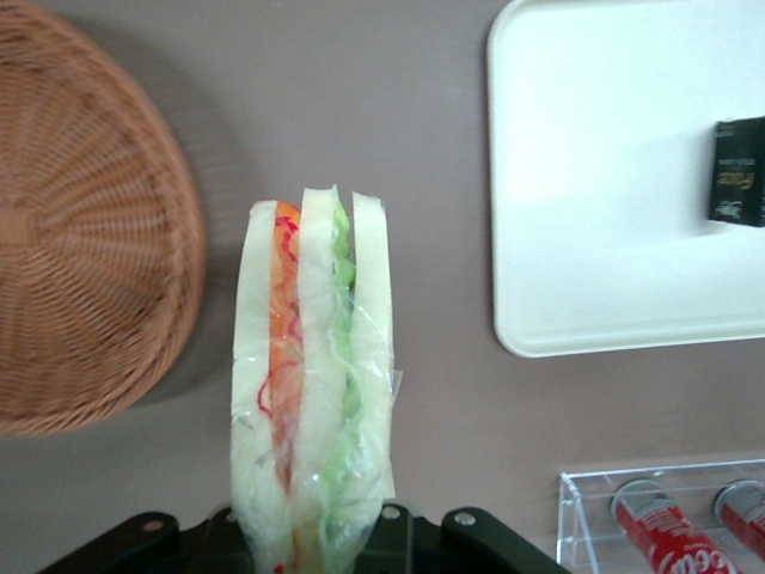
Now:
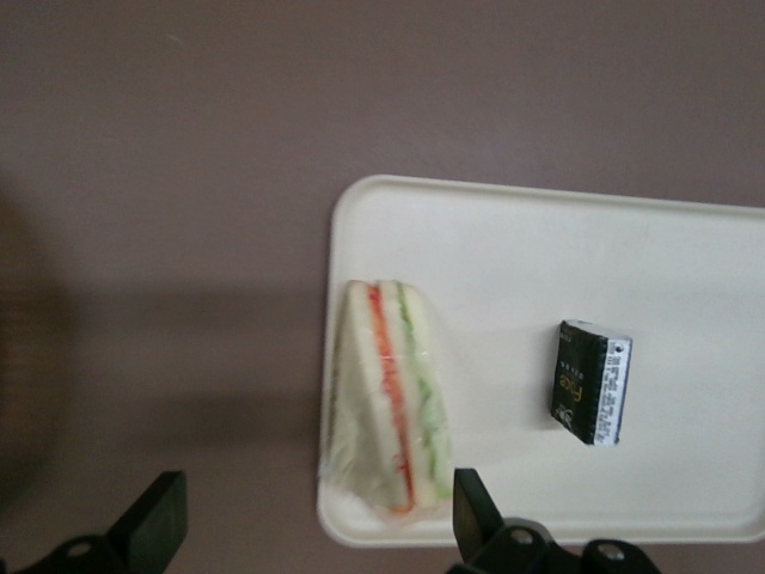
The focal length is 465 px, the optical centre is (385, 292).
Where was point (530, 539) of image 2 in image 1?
on the gripper
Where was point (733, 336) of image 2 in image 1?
out of view
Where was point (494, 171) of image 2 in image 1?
out of view
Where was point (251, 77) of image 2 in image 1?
out of view
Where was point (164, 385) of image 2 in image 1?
hidden
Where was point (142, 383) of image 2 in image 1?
hidden
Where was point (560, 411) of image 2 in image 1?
[722, 208]
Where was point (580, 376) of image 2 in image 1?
[750, 162]
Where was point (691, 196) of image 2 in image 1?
out of view
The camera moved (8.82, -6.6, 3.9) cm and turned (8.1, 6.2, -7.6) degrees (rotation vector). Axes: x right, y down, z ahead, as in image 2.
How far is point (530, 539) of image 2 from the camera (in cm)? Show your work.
In image 1: it moves with the camera, so can't triangulate
Estimated depth: about 10.1 cm
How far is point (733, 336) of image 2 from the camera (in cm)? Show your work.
In image 1: out of view, so can't triangulate
Estimated depth: about 35.9 cm
